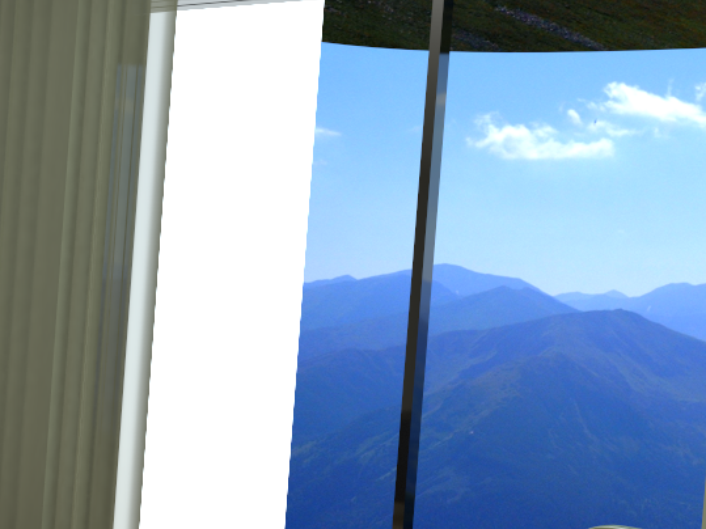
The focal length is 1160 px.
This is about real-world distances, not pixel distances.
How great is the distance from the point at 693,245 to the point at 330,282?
10.1 feet

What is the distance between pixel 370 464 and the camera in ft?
34.4

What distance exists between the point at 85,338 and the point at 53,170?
29.4 inches

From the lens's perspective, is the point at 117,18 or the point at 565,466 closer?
the point at 117,18

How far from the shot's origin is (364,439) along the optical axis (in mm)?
10489

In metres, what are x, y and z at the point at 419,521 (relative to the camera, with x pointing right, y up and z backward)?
(0.60, -2.32, -10.43)

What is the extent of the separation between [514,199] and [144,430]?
6.44 metres

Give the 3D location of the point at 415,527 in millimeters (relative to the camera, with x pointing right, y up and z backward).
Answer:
(568, -2370, -10430)

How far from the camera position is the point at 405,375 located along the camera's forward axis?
436 cm

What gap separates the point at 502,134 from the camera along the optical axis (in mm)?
10578

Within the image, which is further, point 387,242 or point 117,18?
point 387,242

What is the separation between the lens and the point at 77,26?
4917 mm

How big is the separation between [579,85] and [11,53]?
640cm

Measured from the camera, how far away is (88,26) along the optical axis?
4.94m

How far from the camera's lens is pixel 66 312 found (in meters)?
4.87

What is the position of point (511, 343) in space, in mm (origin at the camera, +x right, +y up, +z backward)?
(1391, -708, -10415)

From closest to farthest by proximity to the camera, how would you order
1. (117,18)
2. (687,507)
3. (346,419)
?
(117,18), (687,507), (346,419)

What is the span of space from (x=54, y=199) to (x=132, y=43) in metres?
0.74

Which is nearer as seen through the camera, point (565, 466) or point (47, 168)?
point (47, 168)

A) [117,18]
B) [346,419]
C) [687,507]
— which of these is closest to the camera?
[117,18]

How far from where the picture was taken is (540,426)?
10.3 metres

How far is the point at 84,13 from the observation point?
4.94 meters

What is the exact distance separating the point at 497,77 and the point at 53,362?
6.67 metres
